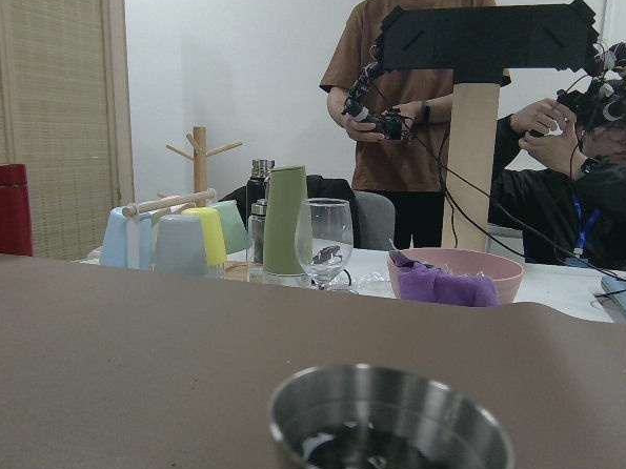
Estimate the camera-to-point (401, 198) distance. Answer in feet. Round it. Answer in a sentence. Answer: Point (401, 198) sits 5 feet from the camera.
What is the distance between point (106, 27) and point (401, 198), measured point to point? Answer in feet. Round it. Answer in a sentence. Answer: Point (401, 198) lies at a distance from point (106, 27) of about 4 feet.
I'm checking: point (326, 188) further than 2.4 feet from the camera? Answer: yes
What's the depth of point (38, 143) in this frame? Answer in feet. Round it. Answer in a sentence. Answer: Point (38, 143) sits 5 feet from the camera.
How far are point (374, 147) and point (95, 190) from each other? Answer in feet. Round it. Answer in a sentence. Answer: distance from point (374, 147) to point (95, 190) is roughly 3 feet
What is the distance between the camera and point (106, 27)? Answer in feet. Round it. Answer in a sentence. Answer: Looking through the camera, point (106, 27) is about 6 feet away.
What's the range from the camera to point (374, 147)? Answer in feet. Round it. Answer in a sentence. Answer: The distance between the lens and point (374, 147) is 5 feet.
